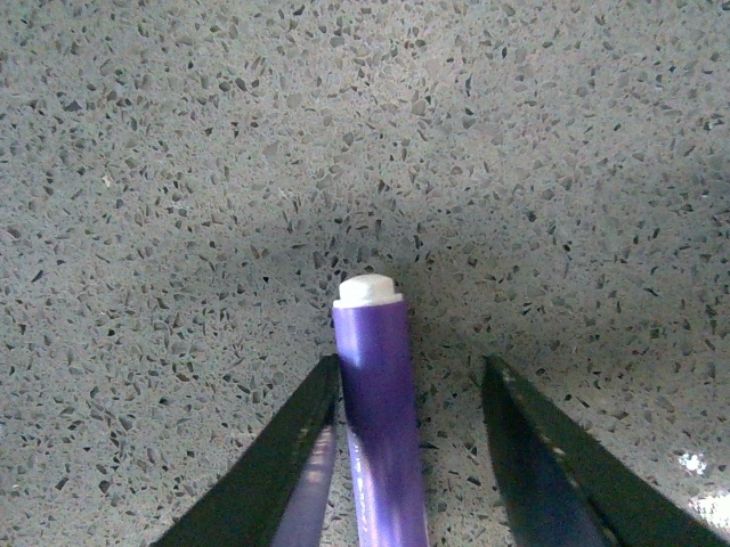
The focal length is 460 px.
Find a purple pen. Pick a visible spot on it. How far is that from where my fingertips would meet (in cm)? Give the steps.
Where the fingertips would meet: at (404, 376), depth ~ 10.2 cm
Purple pen: at (371, 321), depth ~ 8.9 cm
Forward = object depth - fingertip depth = 8.9 - 10.2 = -1.3 cm
Right of the fingertips ~ -0.8 cm
Down from the fingertips ~ -1.3 cm
Total distance = sqrt(forward**2 + right**2 + down**2) = sqrt((-1.3)**2 + (-0.8)**2 + (-1.3)**2) = 2.0 cm
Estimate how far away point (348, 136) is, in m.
0.104
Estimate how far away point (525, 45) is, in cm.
10.1
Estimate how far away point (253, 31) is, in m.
0.105
